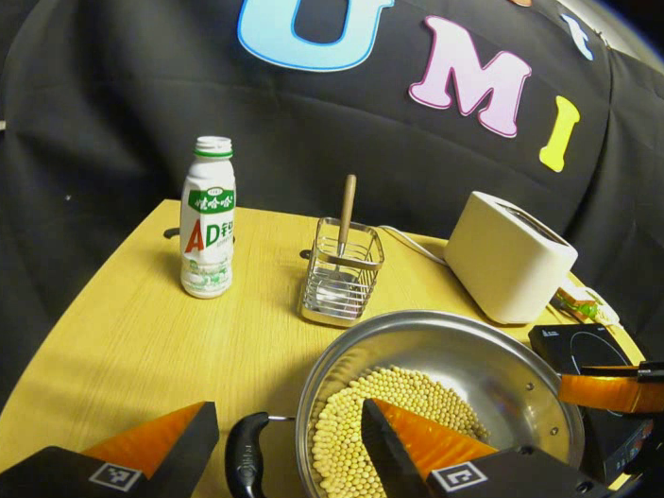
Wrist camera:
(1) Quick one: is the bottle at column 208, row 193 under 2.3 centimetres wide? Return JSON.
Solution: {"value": false}
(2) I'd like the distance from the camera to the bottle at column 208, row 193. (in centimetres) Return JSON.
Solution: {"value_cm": 27.9}
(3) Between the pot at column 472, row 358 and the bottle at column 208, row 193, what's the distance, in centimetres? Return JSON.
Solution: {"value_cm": 33.6}
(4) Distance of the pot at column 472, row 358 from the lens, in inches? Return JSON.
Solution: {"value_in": 10.6}
